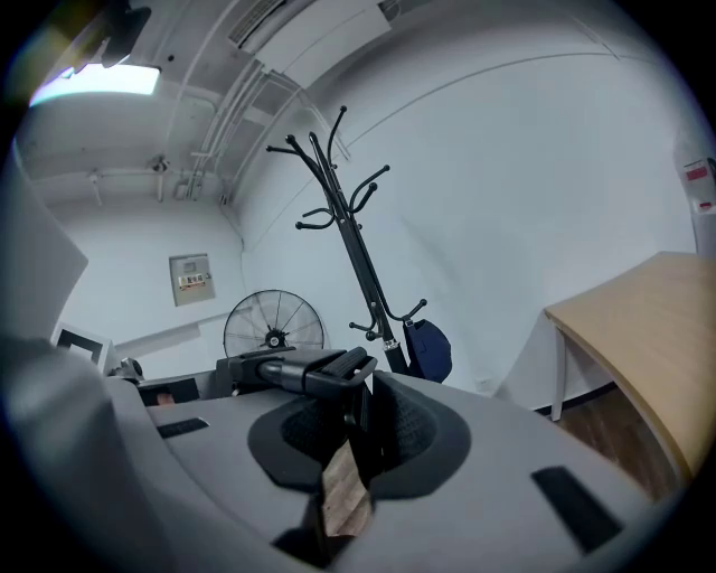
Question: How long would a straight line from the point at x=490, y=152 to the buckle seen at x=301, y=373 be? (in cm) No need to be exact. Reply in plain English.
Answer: Around 127 cm, point to point.

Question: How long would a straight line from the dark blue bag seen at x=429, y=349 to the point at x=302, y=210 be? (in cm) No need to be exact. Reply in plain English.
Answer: Around 150 cm, point to point.

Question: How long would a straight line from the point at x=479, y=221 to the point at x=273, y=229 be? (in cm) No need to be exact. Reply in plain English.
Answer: Around 186 cm, point to point.

